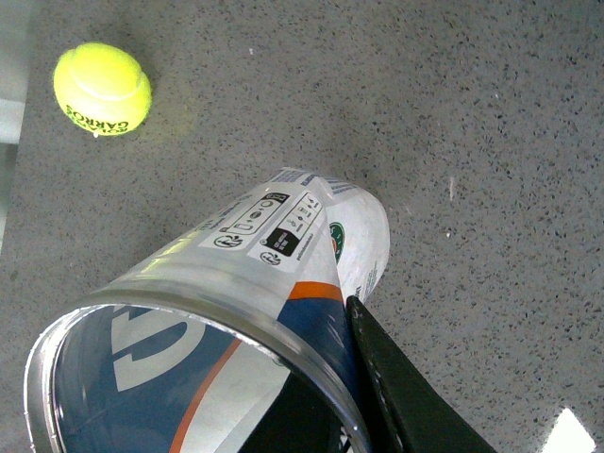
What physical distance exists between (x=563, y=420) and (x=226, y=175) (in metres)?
0.30

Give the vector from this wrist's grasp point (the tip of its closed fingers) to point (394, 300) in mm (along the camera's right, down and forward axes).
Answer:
(59, 29, 172)

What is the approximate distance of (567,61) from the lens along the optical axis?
228 millimetres

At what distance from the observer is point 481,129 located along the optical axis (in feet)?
0.81

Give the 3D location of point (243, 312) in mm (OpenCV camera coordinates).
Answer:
(-10, 14, 65)

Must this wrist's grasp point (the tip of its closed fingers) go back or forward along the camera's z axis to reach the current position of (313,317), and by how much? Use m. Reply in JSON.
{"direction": "back", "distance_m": 0.026}

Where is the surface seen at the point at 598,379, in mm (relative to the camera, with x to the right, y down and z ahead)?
(188, 93, 236)

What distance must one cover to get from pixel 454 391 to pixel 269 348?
249 mm

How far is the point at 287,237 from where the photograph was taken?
0.09 m

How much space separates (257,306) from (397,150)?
22.2 cm

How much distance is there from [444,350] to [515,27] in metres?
0.22

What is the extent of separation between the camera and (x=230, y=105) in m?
0.31

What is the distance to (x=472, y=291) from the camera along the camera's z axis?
256 mm

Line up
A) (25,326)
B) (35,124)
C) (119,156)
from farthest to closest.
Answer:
(25,326)
(35,124)
(119,156)

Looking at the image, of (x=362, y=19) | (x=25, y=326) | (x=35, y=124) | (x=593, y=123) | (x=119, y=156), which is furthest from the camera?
(x=25, y=326)

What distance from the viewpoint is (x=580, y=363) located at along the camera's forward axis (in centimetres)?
23.8

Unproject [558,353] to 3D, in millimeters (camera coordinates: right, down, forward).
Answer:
(167, 79, 242)

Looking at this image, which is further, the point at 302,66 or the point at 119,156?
the point at 119,156

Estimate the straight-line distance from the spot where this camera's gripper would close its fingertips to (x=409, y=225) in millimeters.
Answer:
179

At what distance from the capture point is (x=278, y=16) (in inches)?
11.24

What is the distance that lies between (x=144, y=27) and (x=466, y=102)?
27.6cm

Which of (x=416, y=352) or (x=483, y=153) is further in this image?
(x=416, y=352)

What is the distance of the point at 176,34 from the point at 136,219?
16.6 cm

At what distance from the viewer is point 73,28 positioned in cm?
35.2

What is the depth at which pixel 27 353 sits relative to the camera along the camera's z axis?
414 millimetres

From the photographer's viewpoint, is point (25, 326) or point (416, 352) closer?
point (416, 352)

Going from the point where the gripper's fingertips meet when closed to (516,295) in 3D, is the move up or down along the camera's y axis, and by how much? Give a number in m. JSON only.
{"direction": "down", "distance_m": 0.021}
